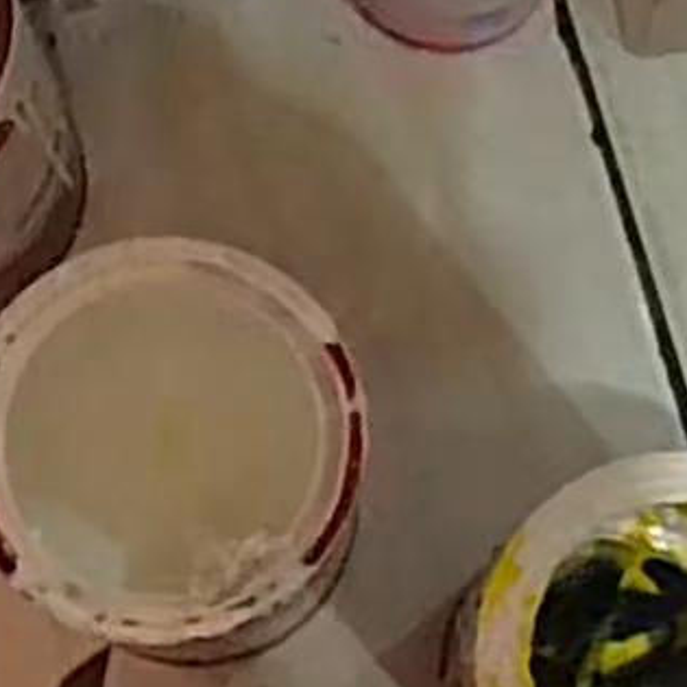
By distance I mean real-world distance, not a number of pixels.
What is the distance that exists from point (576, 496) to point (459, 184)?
0.194 meters

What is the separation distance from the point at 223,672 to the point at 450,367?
0.450 ft

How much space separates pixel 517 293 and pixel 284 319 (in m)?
0.164

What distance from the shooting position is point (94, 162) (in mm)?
586

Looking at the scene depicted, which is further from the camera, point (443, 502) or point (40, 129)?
point (443, 502)

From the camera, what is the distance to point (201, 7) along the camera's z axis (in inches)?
23.71

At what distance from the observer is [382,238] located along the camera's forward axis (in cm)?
58.2

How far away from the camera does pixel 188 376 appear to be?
0.504 metres

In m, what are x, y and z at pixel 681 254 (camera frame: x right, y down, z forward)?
(0.124, -0.033, 0.579)

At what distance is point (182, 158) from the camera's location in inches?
23.19

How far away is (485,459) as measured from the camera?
22.15 inches

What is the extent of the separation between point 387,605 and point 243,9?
0.233 m

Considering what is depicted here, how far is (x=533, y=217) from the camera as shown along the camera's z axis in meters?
0.583

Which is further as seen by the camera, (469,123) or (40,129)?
(469,123)

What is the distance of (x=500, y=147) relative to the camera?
0.588 metres

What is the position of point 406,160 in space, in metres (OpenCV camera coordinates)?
(0.024, -0.069, 0.589)

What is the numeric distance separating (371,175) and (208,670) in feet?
0.631

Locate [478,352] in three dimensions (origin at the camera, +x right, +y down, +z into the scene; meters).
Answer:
(0.049, 0.003, 0.574)

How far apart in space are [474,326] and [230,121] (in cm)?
12.1

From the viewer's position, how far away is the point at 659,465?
0.425 meters
